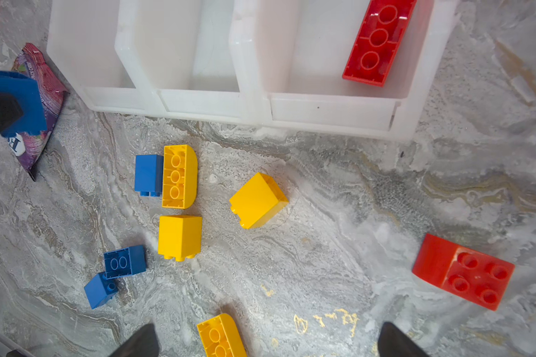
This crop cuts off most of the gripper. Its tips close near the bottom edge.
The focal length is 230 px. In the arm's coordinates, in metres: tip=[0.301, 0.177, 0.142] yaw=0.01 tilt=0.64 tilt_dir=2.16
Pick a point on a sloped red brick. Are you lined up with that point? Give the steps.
Sloped red brick: at (464, 273)
Where the gripper would land if lowered straight down: (319, 272)
Gap right in the image: about 0.103 m
Gap up in the image: about 0.012 m
Image right, in the arm's axes = (cos(yaw), sin(yaw)) = (cos(0.01), sin(0.01)) = (1.000, 0.010)
Image up, in the arm's axes = (-sin(yaw), cos(yaw)) = (-0.010, 1.000)
Move = gap right * image right + gap up * image up = 0.103 * (1.000, 0.010) + 0.012 * (-0.010, 1.000) = (0.103, 0.013) m
Target = tip + move = (0.301, 0.177) + (0.103, 0.013) = (0.404, 0.190) m
Distance to move = sqrt(0.103^2 + 0.013^2) = 0.104 m
Lined up (within 0.02 m)? 0.104 >= 0.02, so no
